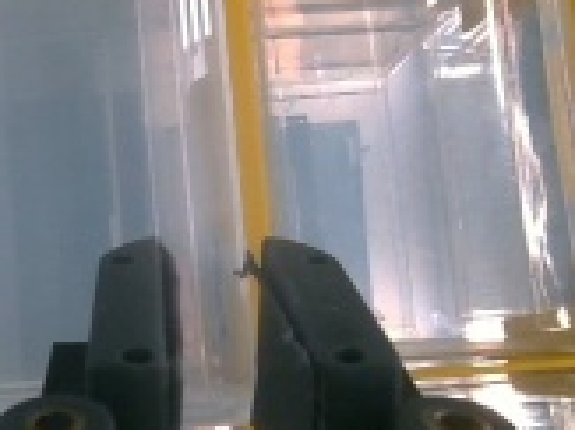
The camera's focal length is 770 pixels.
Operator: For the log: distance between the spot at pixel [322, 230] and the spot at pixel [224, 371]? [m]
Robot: The Euclidean distance from the spot at pixel [322, 230] to the spot at pixel [224, 371] measures 0.119 m.
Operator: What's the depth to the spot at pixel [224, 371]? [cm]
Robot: The spot at pixel [224, 371] has a depth from the camera of 9.2 cm.
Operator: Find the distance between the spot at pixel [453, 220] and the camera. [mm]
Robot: From where the picture was taken, the spot at pixel [453, 220] is about 217 mm away.
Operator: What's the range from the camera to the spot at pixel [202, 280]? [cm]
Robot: Measured from the camera, the spot at pixel [202, 280] is 9.1 cm away.
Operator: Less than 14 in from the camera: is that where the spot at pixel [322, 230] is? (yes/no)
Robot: yes
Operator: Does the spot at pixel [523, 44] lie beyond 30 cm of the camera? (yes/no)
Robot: no
